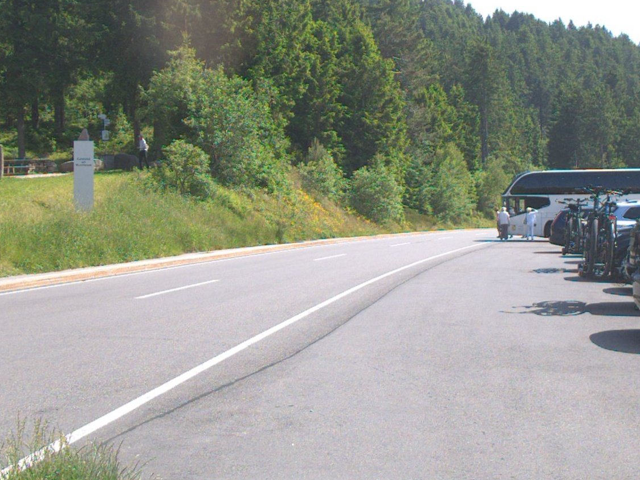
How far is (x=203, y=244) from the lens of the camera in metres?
35.9

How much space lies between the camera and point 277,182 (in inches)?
2082

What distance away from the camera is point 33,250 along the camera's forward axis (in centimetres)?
2469

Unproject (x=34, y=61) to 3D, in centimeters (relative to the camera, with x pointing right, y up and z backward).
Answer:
(-1863, 1113, -6017)

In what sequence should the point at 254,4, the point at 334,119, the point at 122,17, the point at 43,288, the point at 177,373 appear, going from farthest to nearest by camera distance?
1. the point at 334,119
2. the point at 122,17
3. the point at 254,4
4. the point at 43,288
5. the point at 177,373

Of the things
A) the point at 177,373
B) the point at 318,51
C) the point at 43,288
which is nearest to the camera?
the point at 177,373

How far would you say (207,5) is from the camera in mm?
54153

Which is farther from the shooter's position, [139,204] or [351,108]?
[351,108]

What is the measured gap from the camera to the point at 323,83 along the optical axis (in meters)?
72.1

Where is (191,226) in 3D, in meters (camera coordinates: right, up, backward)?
(-5.09, 0.53, -36.52)

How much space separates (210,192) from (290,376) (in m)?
33.9

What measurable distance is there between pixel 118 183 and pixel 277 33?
19.3m

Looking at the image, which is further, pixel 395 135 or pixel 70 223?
pixel 395 135

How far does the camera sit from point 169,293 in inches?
648

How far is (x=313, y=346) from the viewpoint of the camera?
9.77 meters

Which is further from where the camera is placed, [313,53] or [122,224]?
[313,53]

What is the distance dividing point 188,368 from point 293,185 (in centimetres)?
4898

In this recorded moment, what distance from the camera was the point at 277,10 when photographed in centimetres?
5714

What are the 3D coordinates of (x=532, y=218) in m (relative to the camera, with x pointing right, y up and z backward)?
(10.49, 1.00, -45.20)

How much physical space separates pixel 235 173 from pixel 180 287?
3009 cm

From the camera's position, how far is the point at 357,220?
61805 mm

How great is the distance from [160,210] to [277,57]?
21.9 meters

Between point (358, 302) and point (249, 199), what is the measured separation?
112 ft
